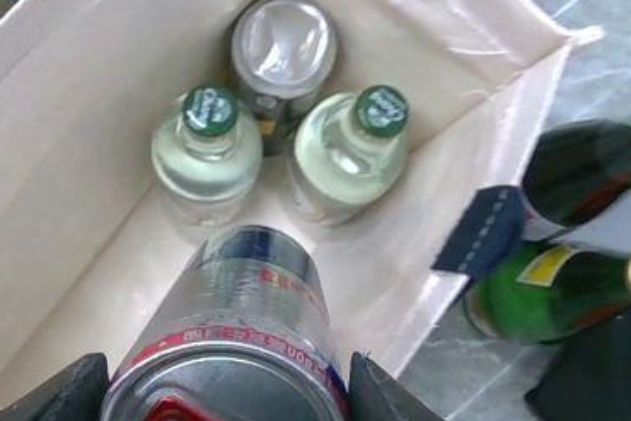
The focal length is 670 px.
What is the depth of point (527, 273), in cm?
40.5
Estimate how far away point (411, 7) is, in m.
0.289
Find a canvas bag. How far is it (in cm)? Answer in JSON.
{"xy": [7, 247], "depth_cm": 34.8}
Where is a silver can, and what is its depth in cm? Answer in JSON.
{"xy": [283, 45], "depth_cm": 35.0}
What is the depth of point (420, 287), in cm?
25.7
